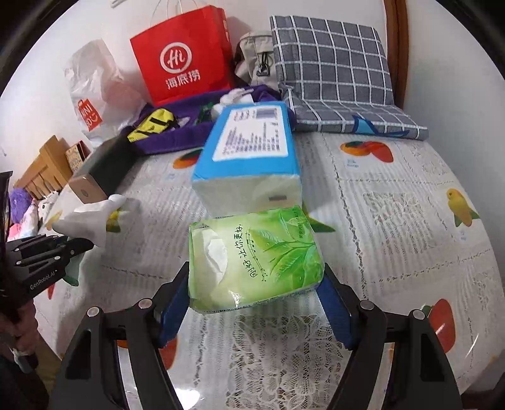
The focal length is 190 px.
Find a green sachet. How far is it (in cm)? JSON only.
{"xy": [248, 259], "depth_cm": 10.2}
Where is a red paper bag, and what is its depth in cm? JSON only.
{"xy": [185, 57], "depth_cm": 32.7}
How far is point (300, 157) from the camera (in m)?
0.237
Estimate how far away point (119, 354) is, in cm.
11.0
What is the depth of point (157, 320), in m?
0.065
